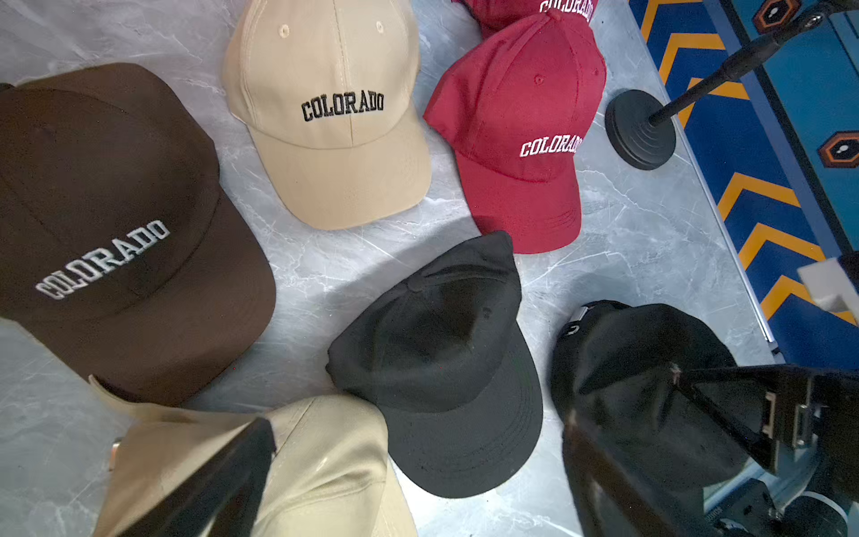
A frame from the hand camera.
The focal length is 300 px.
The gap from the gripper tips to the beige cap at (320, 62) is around 268 mm.
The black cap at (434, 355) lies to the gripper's right.
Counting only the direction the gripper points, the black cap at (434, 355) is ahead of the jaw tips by 111 mm.
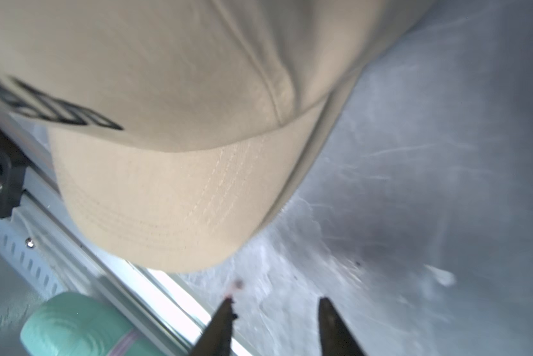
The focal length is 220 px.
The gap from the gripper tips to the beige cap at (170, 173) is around 92 mm.
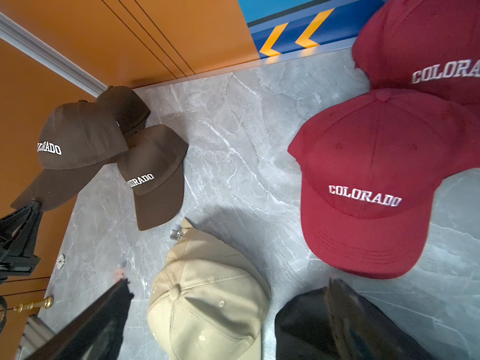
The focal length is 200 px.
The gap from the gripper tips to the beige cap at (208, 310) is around 206 mm.
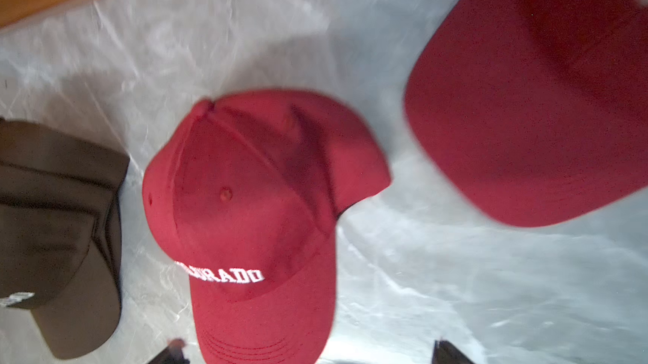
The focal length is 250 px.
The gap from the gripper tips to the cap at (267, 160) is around 104 mm.
